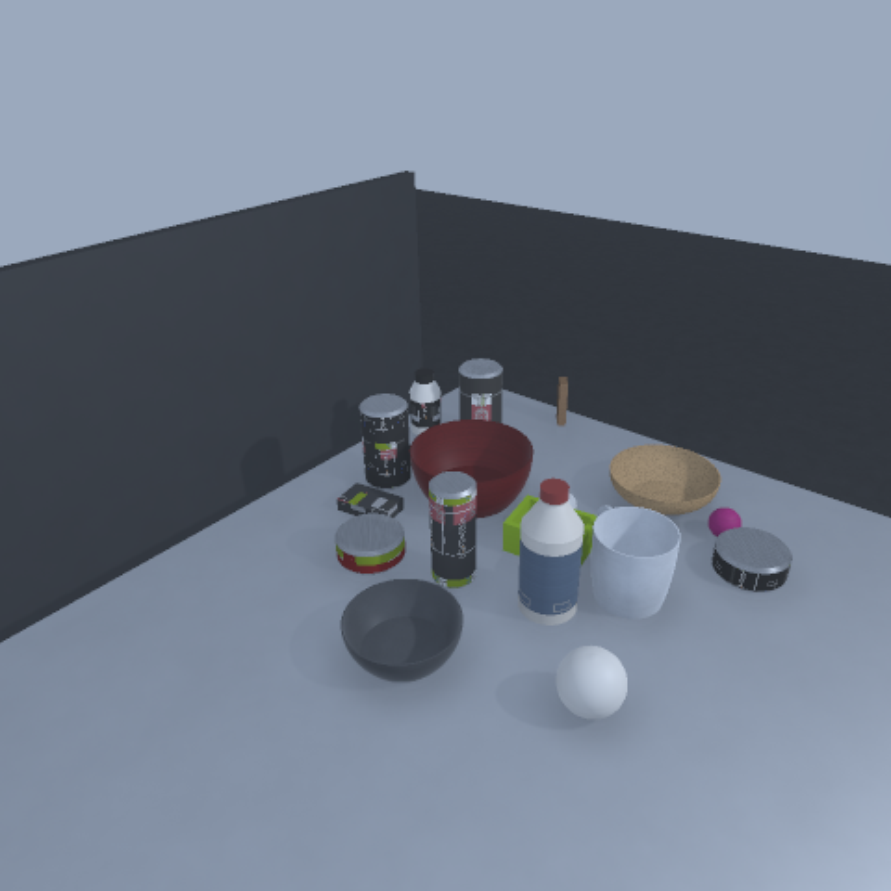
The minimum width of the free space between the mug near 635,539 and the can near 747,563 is 71mm.
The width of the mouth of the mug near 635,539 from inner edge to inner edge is 89mm.
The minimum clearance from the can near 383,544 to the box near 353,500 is 16mm.
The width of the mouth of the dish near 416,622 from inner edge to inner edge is 123mm.
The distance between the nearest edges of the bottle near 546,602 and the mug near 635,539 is 16mm.
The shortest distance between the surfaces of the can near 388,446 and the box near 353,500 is 21mm.
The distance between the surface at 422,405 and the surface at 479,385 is 109mm.
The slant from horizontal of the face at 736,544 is 0°.
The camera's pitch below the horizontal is 30°.
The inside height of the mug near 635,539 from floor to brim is 89mm.
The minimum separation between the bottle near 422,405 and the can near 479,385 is 34mm.
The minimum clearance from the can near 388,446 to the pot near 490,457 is 10mm.
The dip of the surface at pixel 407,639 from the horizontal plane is 0°.
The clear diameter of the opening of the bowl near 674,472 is 141mm.
